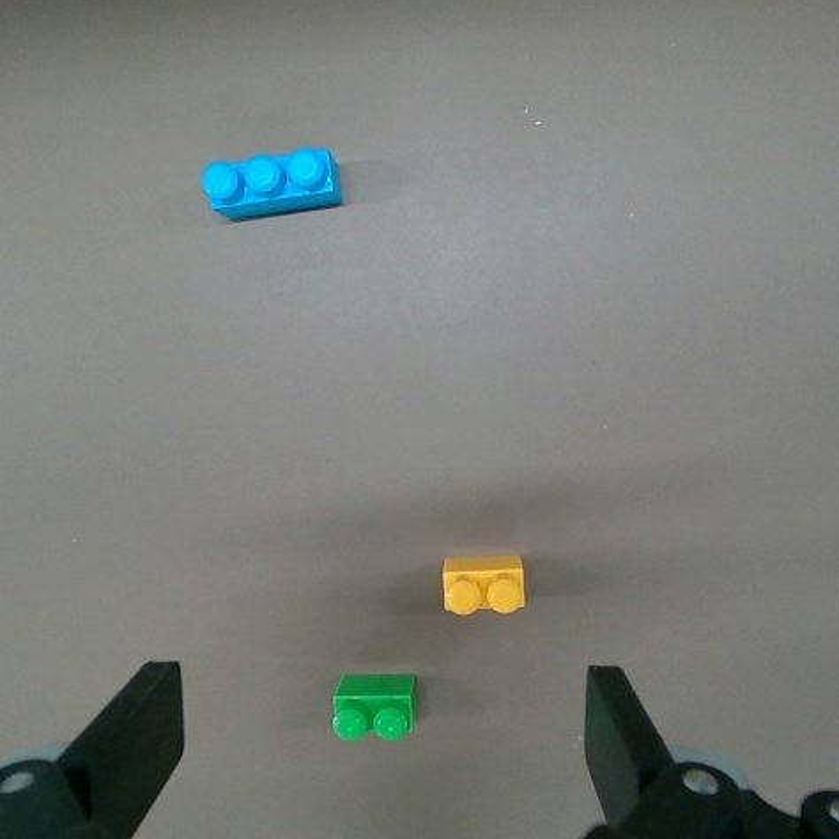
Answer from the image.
Query: Which direction word would mislead someone about where the yellow block located at (x=478, y=581) is relative to the blue brick located at (x=261, y=184), right or left?
Result: left
Query: Which way could the blue brick located at (x=261, y=184) slide in the image and risk hitting the yellow block located at (x=478, y=581), right or left?
Result: right
Query: Would the yellow block located at (x=478, y=581) have a bigger row number than the blue brick located at (x=261, y=184) in an image array where row 0 is the top?
Result: yes
